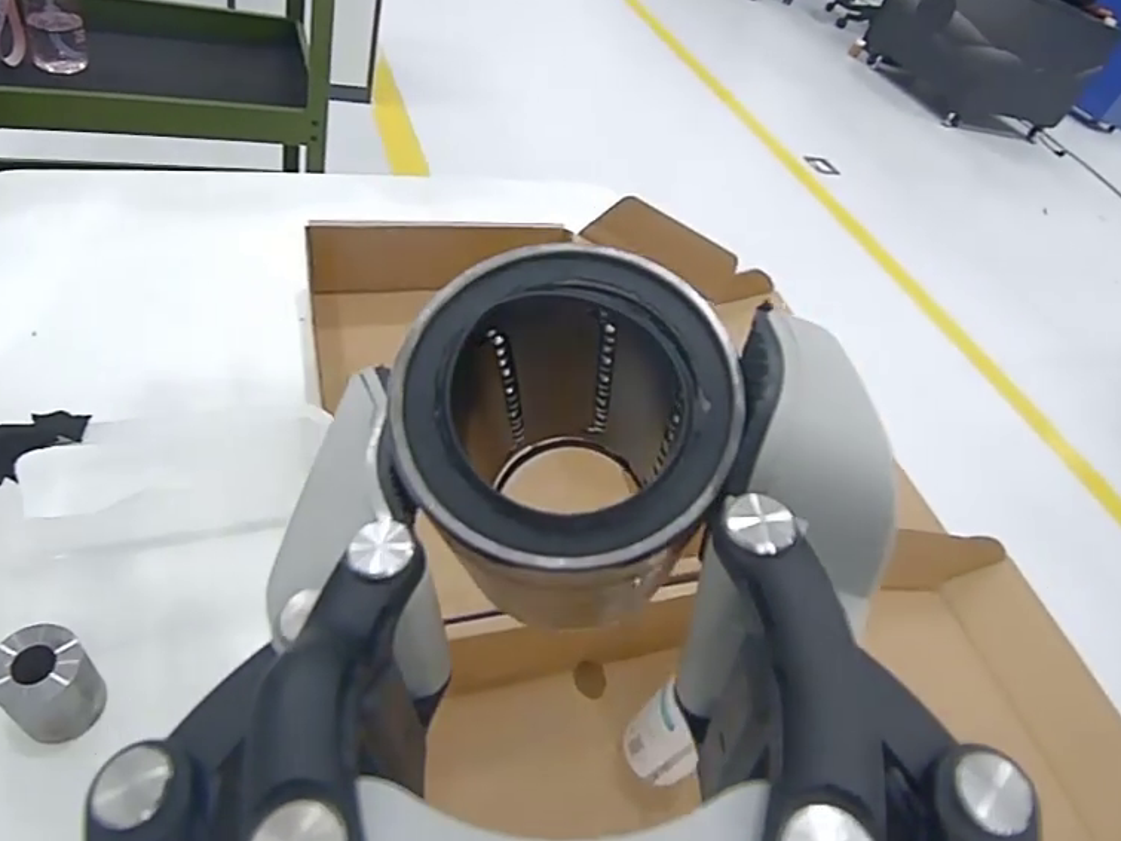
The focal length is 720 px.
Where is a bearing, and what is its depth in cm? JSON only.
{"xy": [560, 566], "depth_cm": 9.7}
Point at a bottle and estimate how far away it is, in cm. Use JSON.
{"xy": [662, 746], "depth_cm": 35.4}
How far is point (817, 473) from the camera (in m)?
0.099
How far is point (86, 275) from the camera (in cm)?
53.7
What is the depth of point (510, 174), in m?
1.924
